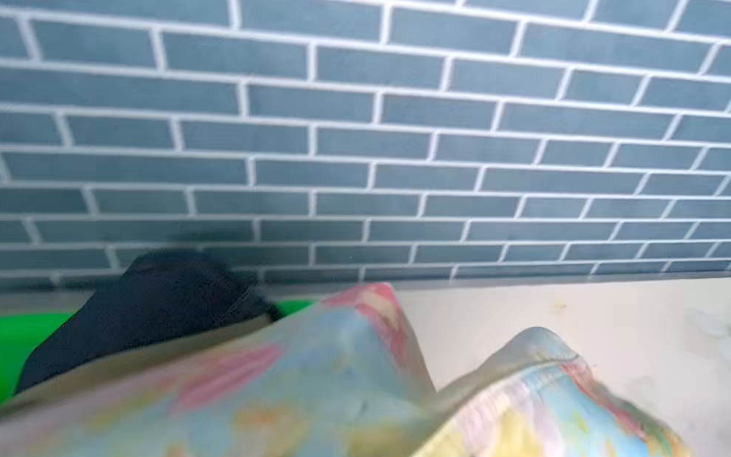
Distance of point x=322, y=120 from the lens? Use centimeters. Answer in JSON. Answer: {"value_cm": 48.9}
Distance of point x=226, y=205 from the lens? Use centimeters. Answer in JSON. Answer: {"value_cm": 55.5}
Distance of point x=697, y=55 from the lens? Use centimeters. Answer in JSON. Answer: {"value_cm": 46.0}
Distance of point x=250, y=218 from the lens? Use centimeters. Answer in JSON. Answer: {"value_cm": 57.3}
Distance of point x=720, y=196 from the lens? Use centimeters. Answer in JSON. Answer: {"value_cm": 61.0}
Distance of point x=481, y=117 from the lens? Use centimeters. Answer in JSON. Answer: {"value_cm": 49.9}
